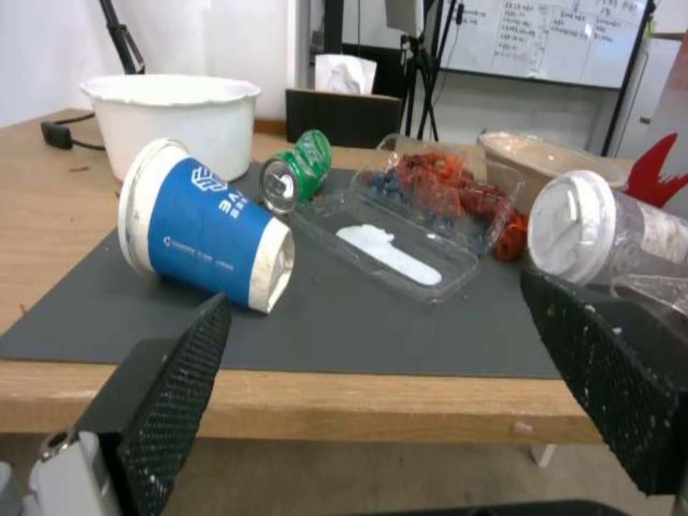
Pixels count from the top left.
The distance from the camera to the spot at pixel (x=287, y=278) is 311 mm.
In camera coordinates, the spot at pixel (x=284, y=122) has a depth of 751 mm.
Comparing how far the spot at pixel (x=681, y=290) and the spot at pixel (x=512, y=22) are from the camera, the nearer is the spot at pixel (x=681, y=290).
